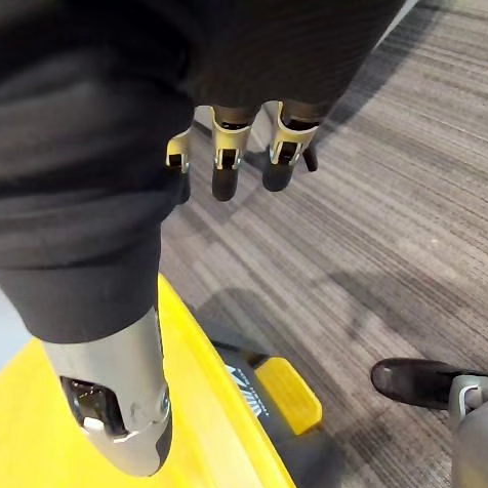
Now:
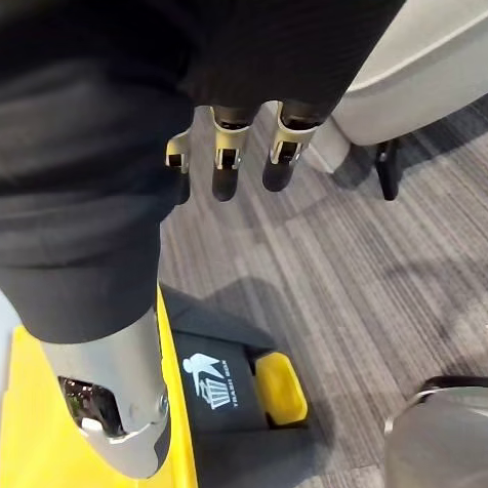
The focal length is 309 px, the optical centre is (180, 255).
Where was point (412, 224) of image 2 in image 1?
[339, 183]
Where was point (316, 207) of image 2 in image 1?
[253, 196]
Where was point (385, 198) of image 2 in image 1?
[310, 170]
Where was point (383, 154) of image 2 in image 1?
hidden
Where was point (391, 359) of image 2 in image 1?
[369, 301]
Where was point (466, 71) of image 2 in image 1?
hidden
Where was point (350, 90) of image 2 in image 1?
hidden
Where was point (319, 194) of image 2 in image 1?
[252, 184]
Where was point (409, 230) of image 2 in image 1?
[339, 189]
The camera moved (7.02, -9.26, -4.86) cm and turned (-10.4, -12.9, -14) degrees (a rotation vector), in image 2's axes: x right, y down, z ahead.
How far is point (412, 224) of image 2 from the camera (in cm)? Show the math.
In image 1: (339, 183)
Lens distortion: small
With the camera's turn undone = (339, 183) rotated by (10.4, 12.9, 14) degrees = (477, 164)
Disparity in x = 477 - 412 = 65 px
Pixels from centre = 477 - 180 = 297 px
Depth = (focal length * move right - pixels from centre * move ahead) / disparity = (309 * 7.02 - 297 * (-4.86)) / 65 = (2169.18 - (-1443.42)) / 65 = 3612.6 / 65 = 55.6 cm
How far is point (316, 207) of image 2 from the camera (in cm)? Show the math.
In image 1: (253, 196)
Lens distortion: small
With the camera's turn undone = (253, 196) rotated by (10.4, 12.9, 14) degrees = (359, 159)
Disparity in y = 159 - 207 = -48 px
Pixels from centre = 159 - 255 = -96 px
Depth = (focal length * move down - pixels from centre * move ahead) / disparity = (309 * (-9.26) - (-96) * (-4.86)) / (-48) = (-2861.34 - 466.56) / (-48) = -3327.9 / (-48) = 69.3 cm
